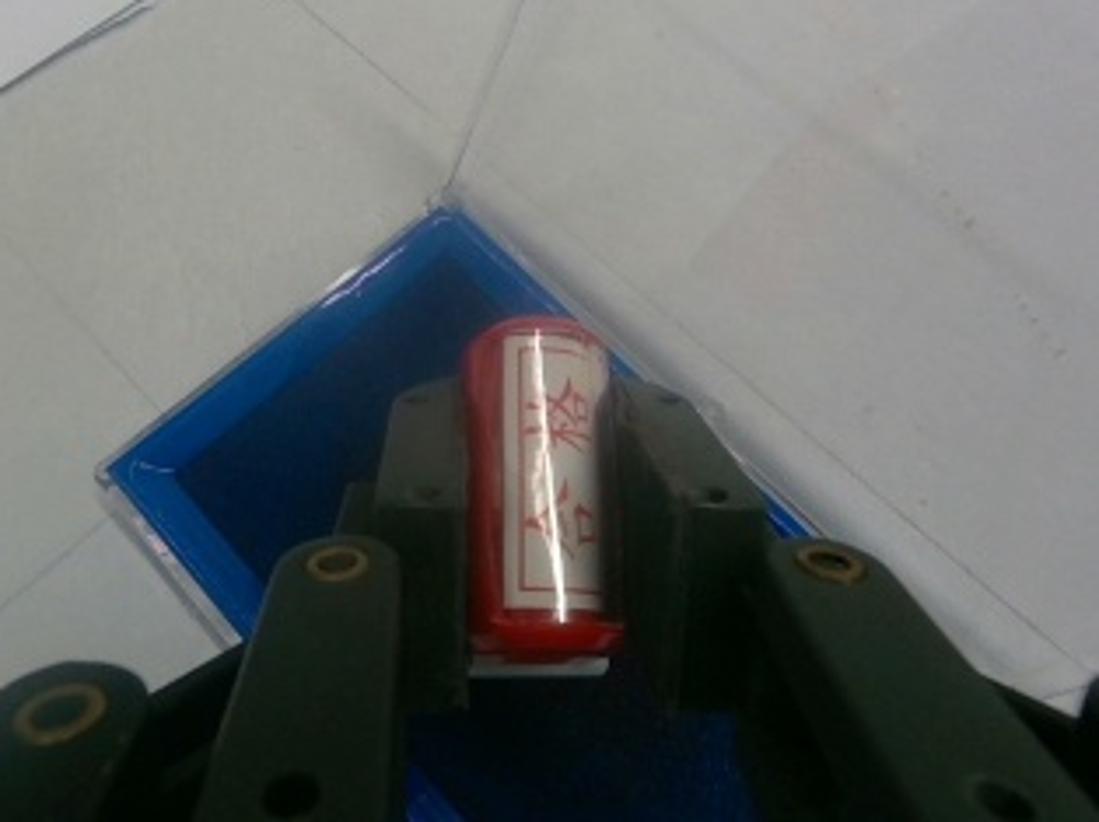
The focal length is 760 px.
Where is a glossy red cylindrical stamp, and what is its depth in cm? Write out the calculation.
Location: (537, 358)
Edges: (535, 319), (545, 662)
Size in pixels = sqrt((545 - 535)**2 + (662 - 319)**2) = 343 px
Physical size ~ 4.3 cm
Distance from the camera = focal length * physical size / size in pixels = 760 * 4.3 / 343 = 9.5 cm
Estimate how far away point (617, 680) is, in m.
0.125
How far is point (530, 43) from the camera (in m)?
0.191
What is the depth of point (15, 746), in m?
0.054
